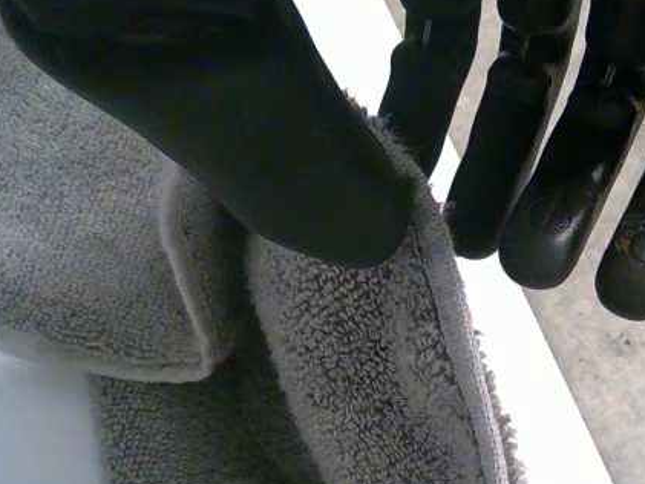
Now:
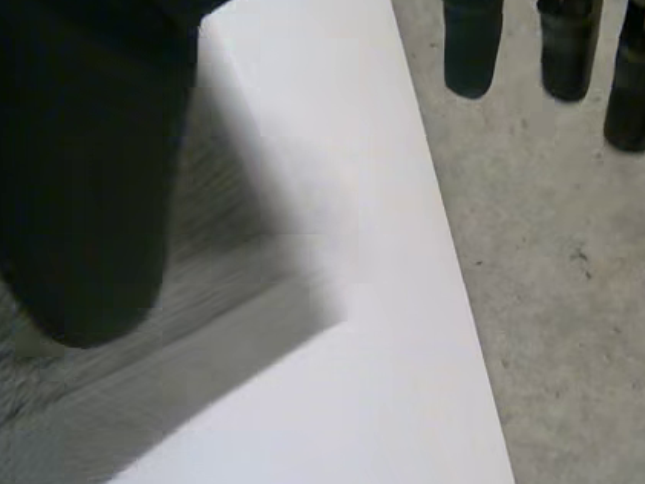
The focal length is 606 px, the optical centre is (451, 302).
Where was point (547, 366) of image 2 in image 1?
out of view
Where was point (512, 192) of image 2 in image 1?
out of view
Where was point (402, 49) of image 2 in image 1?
[557, 368]
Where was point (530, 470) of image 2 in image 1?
out of view
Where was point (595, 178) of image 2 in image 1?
out of view
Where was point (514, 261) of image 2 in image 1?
out of view
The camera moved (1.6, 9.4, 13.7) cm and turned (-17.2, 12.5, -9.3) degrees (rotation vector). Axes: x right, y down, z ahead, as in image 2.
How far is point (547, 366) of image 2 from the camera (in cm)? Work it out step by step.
Same point in image 1: out of view, so can't triangulate
Depth ≈ 55.2 cm
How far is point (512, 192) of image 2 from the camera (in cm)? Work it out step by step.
Same point in image 1: out of view, so can't triangulate
Depth ≈ 52.2 cm
